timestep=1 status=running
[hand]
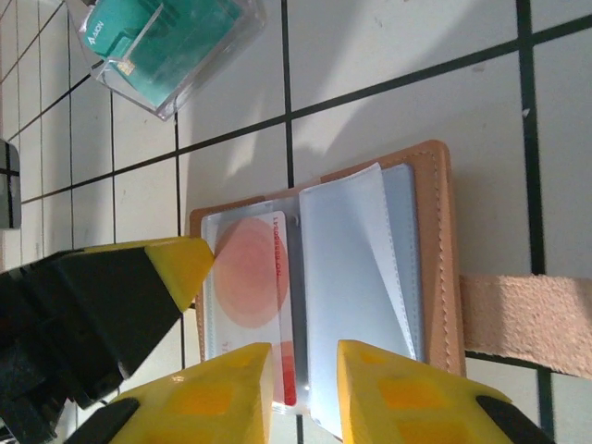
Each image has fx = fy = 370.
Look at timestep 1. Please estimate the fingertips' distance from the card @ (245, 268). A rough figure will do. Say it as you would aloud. nine centimetres
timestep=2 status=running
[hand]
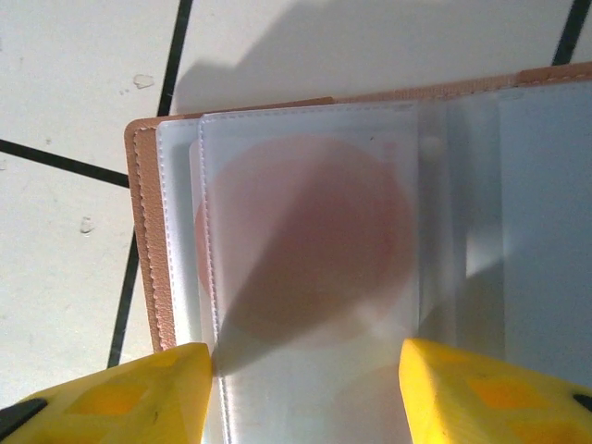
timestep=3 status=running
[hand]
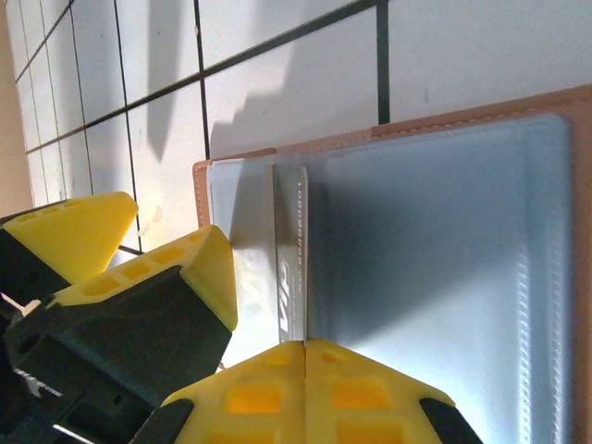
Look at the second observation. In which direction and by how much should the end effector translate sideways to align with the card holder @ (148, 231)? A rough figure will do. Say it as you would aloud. five centimetres to the left
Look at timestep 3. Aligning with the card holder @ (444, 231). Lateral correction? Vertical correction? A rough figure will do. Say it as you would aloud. four centimetres to the right, then three centimetres up
